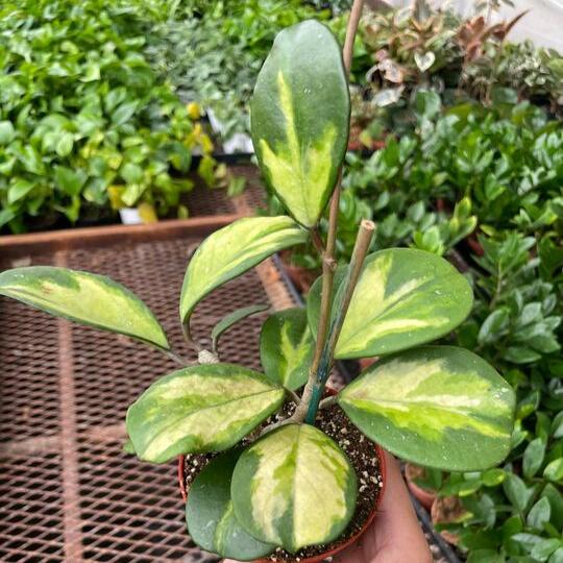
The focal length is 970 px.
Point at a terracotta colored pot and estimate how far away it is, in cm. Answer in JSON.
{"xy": [337, 547], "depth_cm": 52.3}
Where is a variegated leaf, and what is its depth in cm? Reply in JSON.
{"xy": [301, 118], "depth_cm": 44.3}
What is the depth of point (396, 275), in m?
0.504
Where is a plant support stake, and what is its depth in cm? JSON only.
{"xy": [341, 315], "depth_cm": 46.6}
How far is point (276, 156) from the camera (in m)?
0.459
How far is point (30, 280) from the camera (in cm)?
50.4
